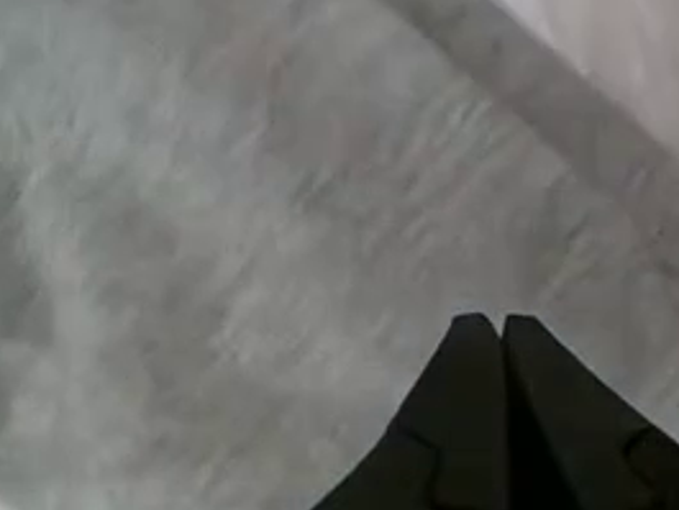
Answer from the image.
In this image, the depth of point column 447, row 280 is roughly 6 inches.
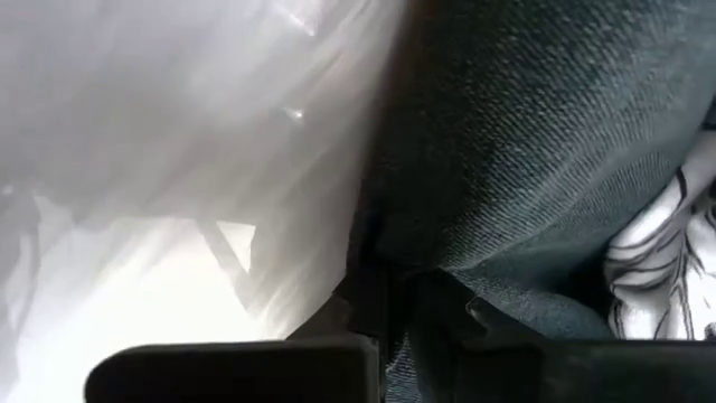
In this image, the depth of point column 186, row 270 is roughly 4 inches.
